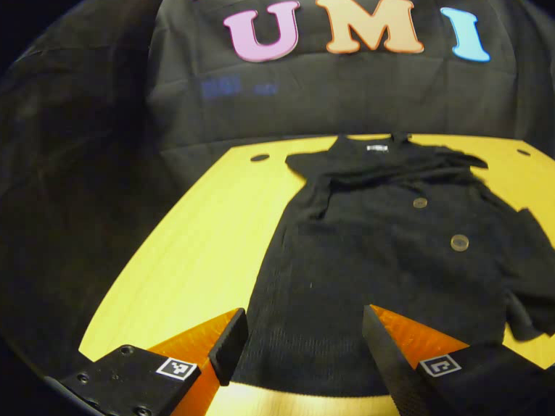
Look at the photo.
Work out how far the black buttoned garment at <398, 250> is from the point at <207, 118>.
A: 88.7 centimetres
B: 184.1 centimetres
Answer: A
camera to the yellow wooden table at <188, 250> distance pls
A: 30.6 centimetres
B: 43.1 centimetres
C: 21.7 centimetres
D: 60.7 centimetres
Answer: A
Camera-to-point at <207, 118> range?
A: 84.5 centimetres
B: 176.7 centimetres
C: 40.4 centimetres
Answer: A
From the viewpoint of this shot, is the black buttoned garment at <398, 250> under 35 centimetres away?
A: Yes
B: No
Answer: A
